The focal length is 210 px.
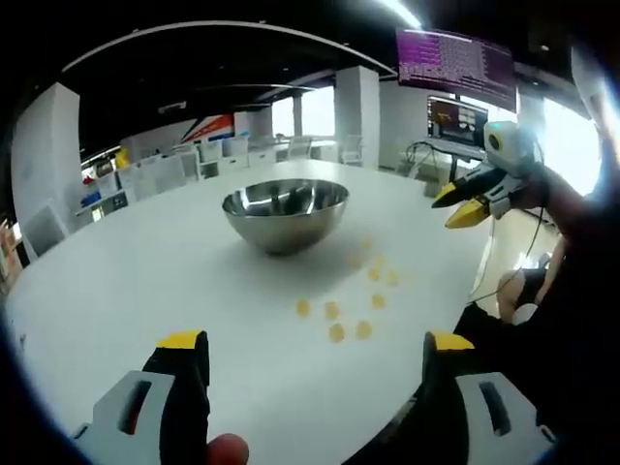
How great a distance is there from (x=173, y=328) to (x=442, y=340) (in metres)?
0.259

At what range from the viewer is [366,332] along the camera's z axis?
18.9 cm

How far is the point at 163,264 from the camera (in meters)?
0.294

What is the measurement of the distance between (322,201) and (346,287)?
17.5 cm

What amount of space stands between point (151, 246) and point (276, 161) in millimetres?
2416

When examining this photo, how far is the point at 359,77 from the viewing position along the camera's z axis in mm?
3265

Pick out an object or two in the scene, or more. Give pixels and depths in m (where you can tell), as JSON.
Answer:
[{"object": "white round table", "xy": [145, 281], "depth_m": 0.250}, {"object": "stainless steel bowl", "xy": [284, 213]}]

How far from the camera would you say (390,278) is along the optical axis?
0.261m

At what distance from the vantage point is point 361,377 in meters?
0.144

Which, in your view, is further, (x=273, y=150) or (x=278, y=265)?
(x=273, y=150)

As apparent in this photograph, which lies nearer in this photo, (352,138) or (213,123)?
(352,138)

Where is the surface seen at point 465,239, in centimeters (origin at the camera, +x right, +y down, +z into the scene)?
(31.0, 0.7, 34.5)

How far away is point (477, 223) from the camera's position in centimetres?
20.1

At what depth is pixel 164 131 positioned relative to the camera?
5.146 metres

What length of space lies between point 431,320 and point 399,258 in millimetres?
127

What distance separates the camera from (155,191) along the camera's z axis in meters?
1.276

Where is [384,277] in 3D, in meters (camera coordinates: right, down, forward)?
(0.092, 0.056, 0.265)
